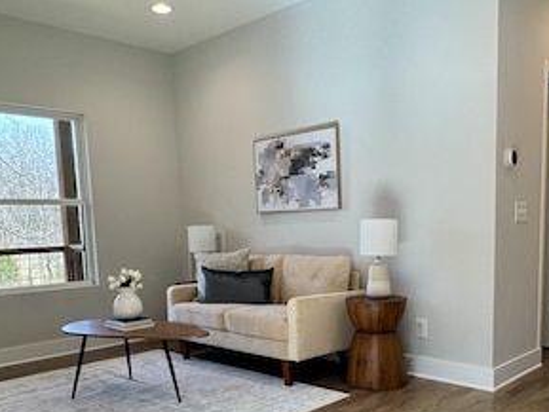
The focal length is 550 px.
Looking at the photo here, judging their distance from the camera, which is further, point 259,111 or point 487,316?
point 259,111

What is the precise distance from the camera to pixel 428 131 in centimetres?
373

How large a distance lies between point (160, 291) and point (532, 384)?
11.8 ft

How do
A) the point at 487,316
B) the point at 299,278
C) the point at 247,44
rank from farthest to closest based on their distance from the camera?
the point at 247,44 → the point at 299,278 → the point at 487,316

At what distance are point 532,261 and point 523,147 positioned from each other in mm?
791

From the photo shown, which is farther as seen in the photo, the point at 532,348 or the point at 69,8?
the point at 69,8

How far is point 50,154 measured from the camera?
510 centimetres

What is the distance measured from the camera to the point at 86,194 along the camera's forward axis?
5186 millimetres

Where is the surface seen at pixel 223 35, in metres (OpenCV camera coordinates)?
(-0.45, -1.49, 5.30)

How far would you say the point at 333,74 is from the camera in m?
4.34

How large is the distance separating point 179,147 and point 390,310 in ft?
10.5

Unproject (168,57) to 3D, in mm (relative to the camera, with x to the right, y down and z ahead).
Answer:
(-1050, -1423, 5865)

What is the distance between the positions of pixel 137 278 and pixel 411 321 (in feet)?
6.33

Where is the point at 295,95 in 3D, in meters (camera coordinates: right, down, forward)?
(0.18, -0.85, 4.64)

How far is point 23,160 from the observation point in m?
4.93

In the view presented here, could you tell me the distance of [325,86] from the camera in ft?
14.4

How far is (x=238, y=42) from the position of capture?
16.9 ft

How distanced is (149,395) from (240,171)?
2345 millimetres

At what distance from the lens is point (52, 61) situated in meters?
5.05

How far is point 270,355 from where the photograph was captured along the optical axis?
3.70 metres

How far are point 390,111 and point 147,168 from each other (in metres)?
2.67

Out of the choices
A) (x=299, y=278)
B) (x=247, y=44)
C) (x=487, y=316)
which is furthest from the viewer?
(x=247, y=44)
